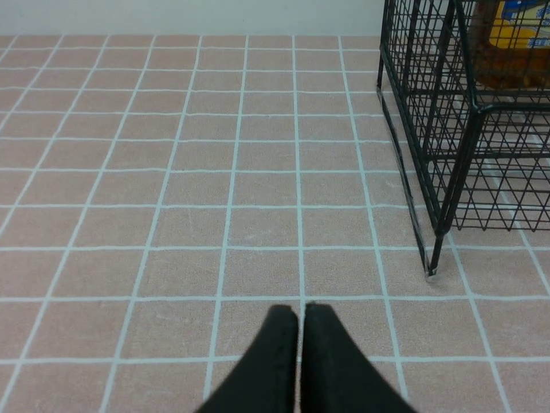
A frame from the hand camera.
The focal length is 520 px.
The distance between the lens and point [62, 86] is 48.5cm.
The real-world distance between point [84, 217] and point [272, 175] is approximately 13.6cm.
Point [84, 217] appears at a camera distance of 35.4cm.
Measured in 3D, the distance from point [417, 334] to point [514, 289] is 7.5cm.
